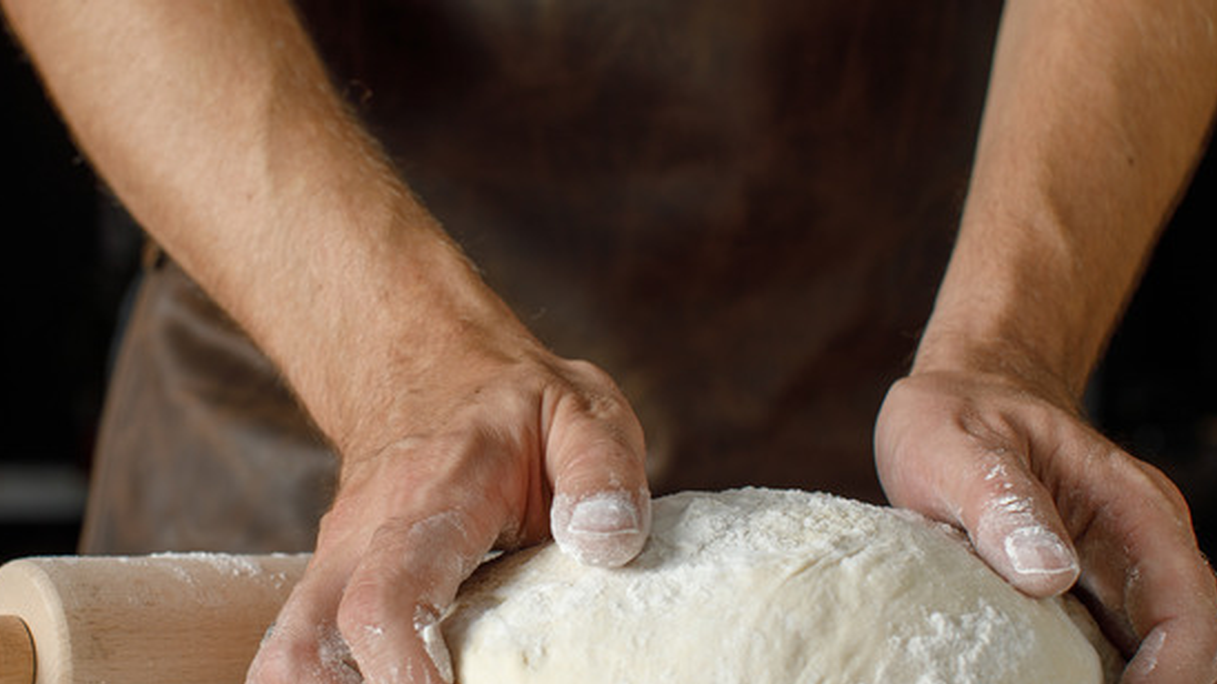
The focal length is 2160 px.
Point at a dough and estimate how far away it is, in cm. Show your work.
Pixel: (782, 654)
Endpoints: (445, 631), (1102, 671)
Size in pixels = √((1102 - 445)² + (671 - 631)²) = 658 px
Physical size ≈ 20.4 cm
Distance from the camera = focal length × physical size / size in pixels = 2160 × 20.4 / 658 = 67.0 cm
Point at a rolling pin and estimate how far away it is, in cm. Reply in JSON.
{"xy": [23, 656], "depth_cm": 75.3}
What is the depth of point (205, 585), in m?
0.781
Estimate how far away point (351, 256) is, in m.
0.817
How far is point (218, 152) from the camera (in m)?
0.860
